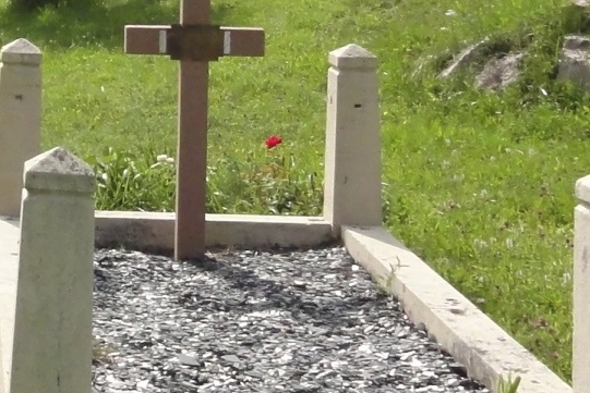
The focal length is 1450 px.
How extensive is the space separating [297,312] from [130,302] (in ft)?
2.49

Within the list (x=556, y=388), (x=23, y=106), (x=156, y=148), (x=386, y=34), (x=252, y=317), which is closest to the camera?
(x=556, y=388)

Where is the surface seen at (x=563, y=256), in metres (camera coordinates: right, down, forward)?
(1.45, 0.32, 7.79)

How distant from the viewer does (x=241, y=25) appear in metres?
16.9

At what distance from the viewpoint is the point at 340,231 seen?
7.86 metres

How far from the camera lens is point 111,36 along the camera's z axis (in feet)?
56.0

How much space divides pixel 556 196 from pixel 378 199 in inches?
70.3

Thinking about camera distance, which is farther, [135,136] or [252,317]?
[135,136]

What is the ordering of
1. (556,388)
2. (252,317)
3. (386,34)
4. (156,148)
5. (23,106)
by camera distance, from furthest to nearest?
(386,34), (156,148), (23,106), (252,317), (556,388)

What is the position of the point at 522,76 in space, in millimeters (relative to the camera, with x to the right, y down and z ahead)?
(1925, -1013, 12241)

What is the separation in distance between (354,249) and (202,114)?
1056 millimetres

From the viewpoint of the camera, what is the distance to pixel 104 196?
8943 mm

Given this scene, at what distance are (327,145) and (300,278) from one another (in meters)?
1.04

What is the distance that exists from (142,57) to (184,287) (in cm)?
909

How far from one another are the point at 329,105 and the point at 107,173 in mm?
1889

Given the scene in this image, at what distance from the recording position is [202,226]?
7443mm

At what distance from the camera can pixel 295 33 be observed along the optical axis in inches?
631

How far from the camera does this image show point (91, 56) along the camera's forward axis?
16.0 metres

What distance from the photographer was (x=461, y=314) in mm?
5982

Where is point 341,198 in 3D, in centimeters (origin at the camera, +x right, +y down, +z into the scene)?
(25, 1, 785)

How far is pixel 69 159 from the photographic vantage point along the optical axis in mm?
3979

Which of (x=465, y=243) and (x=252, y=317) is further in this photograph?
(x=465, y=243)

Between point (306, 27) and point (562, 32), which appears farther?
point (306, 27)
